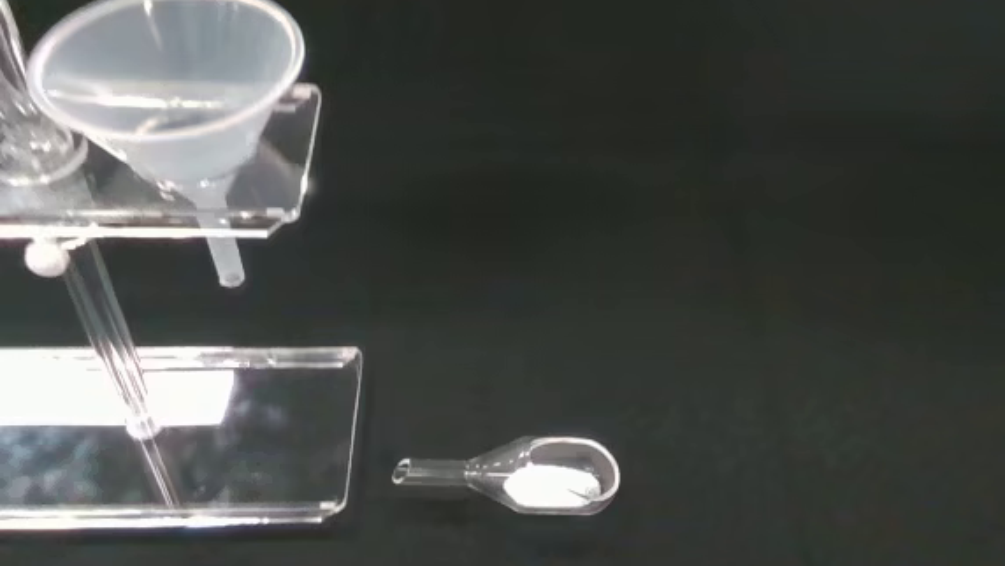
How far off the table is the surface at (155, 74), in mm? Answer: It's 198 mm up.
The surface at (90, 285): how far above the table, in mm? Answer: It's 112 mm up.
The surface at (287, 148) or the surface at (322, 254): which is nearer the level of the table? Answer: It's the surface at (322, 254).
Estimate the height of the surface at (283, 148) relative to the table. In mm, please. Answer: It's 184 mm up.
